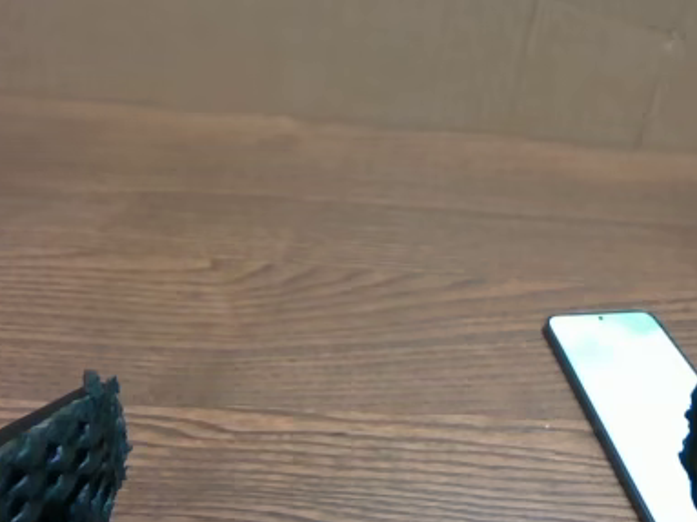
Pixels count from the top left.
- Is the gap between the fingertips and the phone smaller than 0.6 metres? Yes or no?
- Yes.
